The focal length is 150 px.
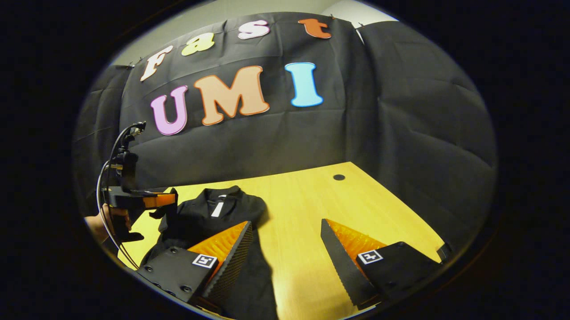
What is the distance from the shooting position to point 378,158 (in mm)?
767

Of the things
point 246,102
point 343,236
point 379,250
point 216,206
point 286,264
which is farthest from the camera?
point 246,102

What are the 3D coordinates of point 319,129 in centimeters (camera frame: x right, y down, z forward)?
(18.5, -24.9, 68.0)

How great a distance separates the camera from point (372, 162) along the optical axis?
801 mm

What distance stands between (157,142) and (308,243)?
0.905 metres

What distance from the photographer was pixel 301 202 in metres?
0.464

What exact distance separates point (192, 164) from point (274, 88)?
604 mm

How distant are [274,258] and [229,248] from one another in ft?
0.772

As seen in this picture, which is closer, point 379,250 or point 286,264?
point 379,250

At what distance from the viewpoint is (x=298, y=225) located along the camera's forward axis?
36.3 centimetres

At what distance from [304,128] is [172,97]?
28.78 inches

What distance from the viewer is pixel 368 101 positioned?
622 millimetres

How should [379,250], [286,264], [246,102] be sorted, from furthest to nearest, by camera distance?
[246,102]
[286,264]
[379,250]

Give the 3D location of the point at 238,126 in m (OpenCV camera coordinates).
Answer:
(-0.202, -0.253, 0.636)

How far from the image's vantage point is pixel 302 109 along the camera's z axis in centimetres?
62.9

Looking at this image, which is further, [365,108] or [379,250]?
[365,108]

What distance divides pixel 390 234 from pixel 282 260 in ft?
0.916

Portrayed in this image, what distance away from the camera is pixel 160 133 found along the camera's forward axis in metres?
0.572

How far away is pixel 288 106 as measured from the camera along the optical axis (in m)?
0.620

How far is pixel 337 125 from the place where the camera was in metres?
0.676

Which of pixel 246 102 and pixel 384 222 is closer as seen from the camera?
pixel 384 222

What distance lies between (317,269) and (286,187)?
382 millimetres

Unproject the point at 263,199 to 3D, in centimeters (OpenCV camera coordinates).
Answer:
(-6.4, 10.3, 50.7)
